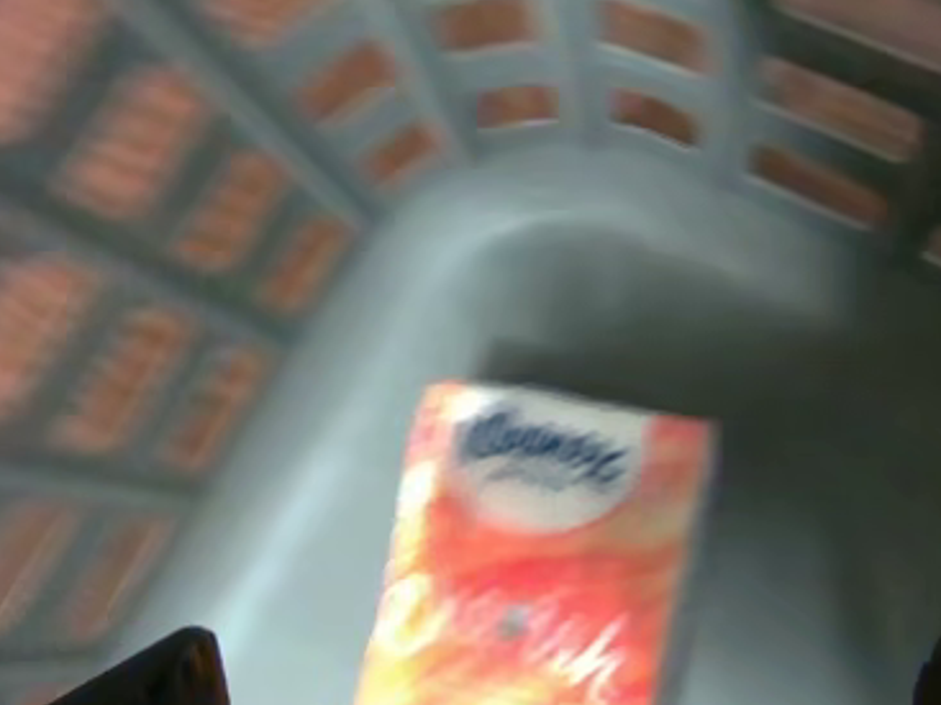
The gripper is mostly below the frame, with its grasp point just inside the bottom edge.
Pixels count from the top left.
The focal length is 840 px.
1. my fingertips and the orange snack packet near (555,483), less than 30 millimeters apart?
no
